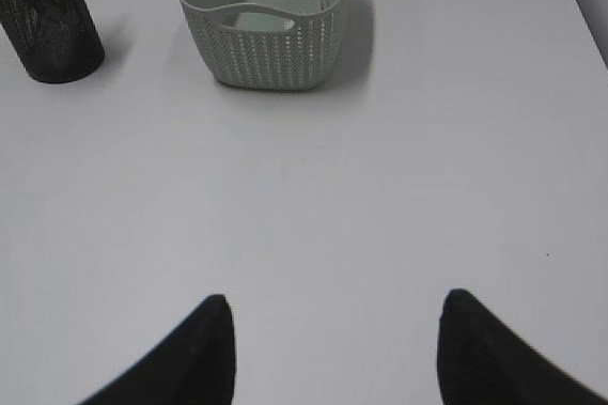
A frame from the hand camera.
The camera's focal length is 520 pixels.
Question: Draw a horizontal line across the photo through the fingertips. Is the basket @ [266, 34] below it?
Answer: no

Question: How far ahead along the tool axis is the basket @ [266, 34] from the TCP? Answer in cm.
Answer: 38.5 centimeters

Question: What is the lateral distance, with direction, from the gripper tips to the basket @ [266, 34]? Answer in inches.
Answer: left 2.2 inches

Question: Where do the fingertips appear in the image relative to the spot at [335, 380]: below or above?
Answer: above

